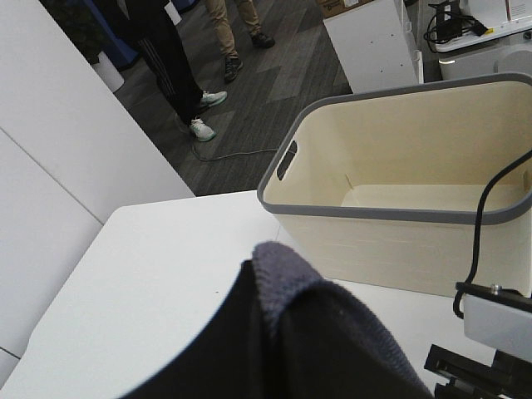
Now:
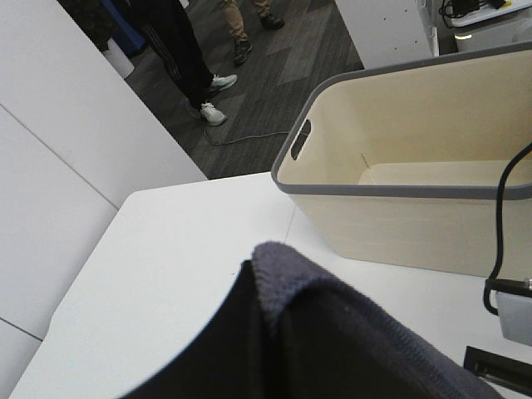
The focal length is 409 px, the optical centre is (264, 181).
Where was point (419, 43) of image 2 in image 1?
[404, 67]
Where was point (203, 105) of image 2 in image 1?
[192, 121]
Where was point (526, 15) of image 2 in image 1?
[507, 42]
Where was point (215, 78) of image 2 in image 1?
[205, 94]
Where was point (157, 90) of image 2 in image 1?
[146, 104]
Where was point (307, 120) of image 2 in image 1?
[294, 141]
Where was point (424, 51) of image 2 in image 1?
[409, 74]
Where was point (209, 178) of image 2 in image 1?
[195, 194]
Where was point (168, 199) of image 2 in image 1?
[154, 215]
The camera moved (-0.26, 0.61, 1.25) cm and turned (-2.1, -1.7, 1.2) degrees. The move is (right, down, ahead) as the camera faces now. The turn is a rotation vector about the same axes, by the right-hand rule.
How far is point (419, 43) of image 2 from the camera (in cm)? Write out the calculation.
Same point in image 1: (404, 67)
Lens distortion: small
Corrected for the turn = (404, 67) rotated by (2.1, 1.7, -1.2) degrees = (417, 46)
Parallax in y = 46 - 43 = 3 px, too small to triangulate
Depth: about 195.7 cm
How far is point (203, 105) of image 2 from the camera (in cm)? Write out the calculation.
Same point in image 1: (192, 121)
Lens distortion: small
Corrected for the turn = (192, 121) rotated by (2.1, 1.7, -1.2) degrees = (203, 107)
Parallax in y = 107 - 105 = 2 px, too small to triangulate
Depth: about 271.5 cm
